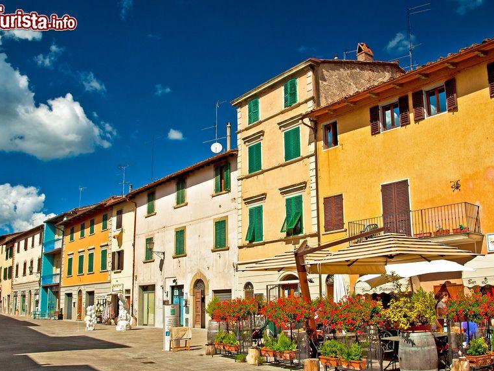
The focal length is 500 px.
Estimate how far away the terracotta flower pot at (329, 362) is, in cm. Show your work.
Edges: (319, 360), (339, 363)
Real size ≈ 39.2 cm
Size in the image = √((339 - 319)² + (363 - 360)²) = 20 px
Depth = focal length × real size / size in the image = 500 × 39.2 / 20 = 980.0 cm
